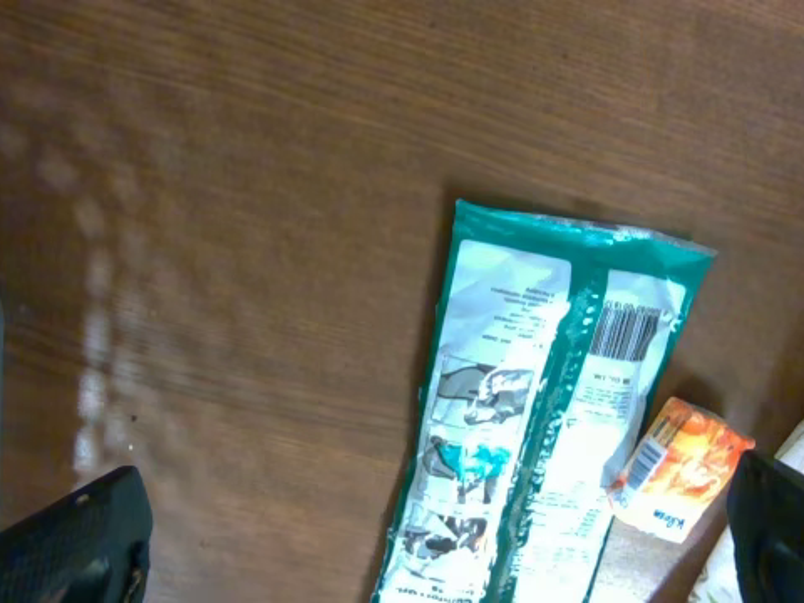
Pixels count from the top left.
Is the barcode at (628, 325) farther from the gripper's fingertips than 21 inches, taking the shortest straight path? (yes/no) Answer: no
Would the green-and-white plastic packet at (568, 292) need to move right or left in this photo to end up aligned with the gripper? Answer: left
